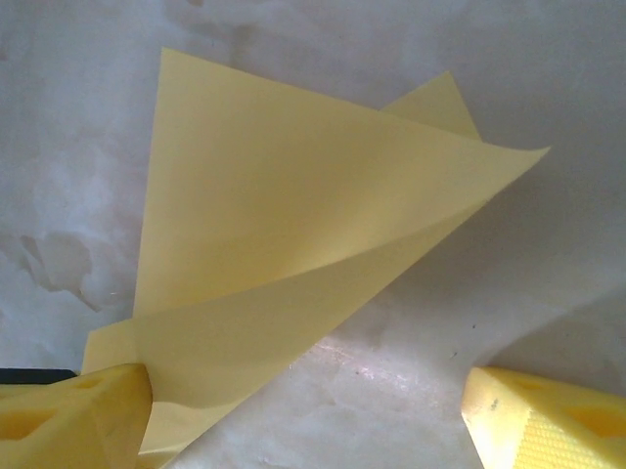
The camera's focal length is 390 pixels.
Input: Would you say the paper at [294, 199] is less than 4 inches from the gripper's fingertips? True or false?
Output: true
